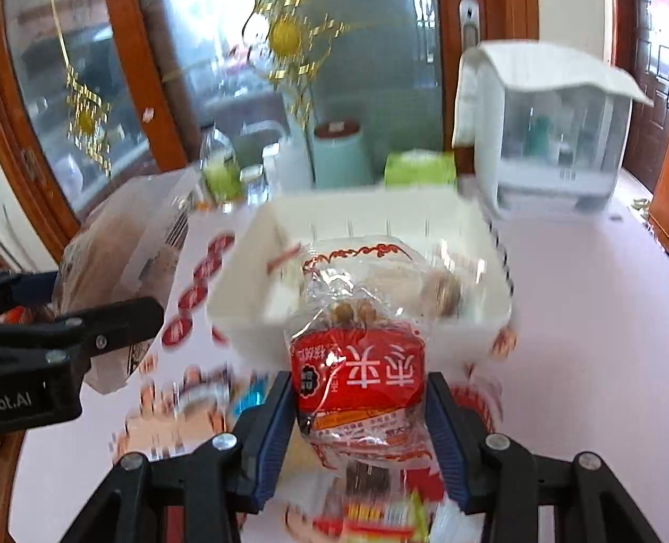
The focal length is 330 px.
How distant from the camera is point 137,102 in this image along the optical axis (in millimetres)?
579

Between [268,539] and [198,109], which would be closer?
[268,539]

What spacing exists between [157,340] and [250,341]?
0.659 ft

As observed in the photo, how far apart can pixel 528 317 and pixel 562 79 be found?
1.087ft

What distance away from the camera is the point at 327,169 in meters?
0.570

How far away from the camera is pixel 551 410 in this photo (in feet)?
0.838

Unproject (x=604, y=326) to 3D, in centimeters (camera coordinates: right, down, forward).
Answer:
(34.4, 6.4, 30.6)

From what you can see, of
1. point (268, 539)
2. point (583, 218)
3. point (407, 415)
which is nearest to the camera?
point (407, 415)

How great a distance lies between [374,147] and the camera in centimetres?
65.2

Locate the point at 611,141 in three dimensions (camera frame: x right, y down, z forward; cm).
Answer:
(43.2, -22.0, 34.5)

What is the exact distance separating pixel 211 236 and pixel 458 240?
1.467 feet

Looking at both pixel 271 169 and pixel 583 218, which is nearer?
pixel 583 218

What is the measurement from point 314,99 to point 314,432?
63.9cm

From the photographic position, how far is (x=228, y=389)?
332 mm

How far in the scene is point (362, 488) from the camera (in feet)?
0.740

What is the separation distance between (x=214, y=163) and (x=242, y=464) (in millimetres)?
636

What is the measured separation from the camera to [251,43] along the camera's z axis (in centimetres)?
51.0

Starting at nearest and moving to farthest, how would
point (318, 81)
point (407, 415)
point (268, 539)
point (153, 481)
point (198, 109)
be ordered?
point (153, 481) → point (407, 415) → point (268, 539) → point (318, 81) → point (198, 109)

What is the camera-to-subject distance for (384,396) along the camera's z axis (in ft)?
0.319

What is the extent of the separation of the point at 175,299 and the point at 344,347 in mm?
467

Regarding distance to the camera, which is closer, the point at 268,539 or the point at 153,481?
the point at 153,481

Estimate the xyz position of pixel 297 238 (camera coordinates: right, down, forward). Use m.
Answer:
(-0.059, -0.053, 0.521)

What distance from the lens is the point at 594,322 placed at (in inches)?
12.33
